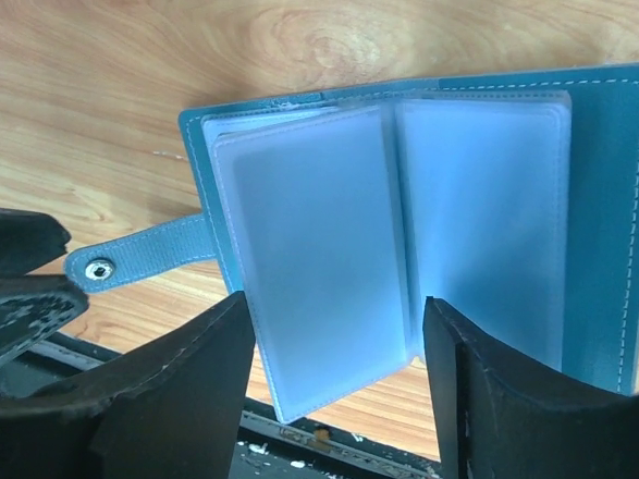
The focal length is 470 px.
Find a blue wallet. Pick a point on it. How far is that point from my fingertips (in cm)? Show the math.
Where the fingertips would meet: pixel (338, 304), depth ≈ 14.9 cm
Blue wallet: pixel (458, 189), depth ≈ 12.2 cm
Ahead = object depth − fingertip depth = 12.2 − 14.9 = -2.7 cm
Right of the fingertips ≈ 3.3 cm
Down from the fingertips ≈ -3.3 cm
Distance = √(ahead² + right² + down²) = √((-2.7)² + 3.3² + (-3.3)²) = 5.4 cm
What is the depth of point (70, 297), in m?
0.123
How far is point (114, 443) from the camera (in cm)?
6.4
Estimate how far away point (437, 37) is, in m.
0.141
